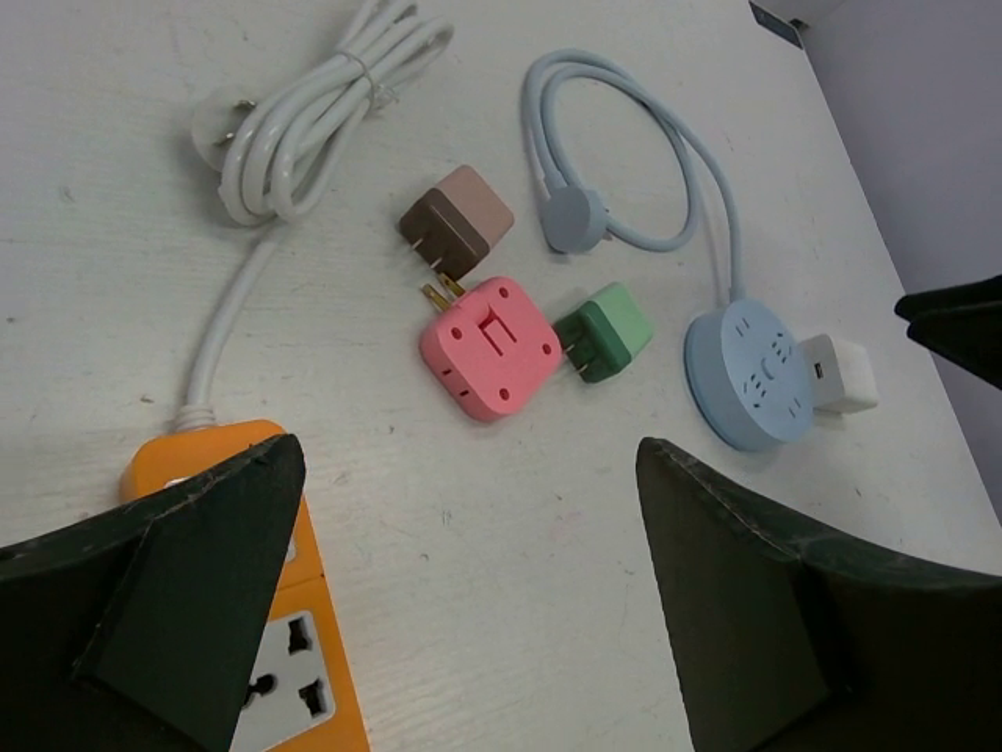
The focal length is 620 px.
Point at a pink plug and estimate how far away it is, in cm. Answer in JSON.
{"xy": [490, 350], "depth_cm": 29.1}
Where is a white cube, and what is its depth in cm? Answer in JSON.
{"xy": [838, 373], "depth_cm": 46.1}
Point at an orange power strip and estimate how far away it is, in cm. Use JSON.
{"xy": [299, 674], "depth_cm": 18.8}
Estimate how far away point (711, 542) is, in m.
0.099
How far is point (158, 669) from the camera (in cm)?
8.8
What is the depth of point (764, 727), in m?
0.081
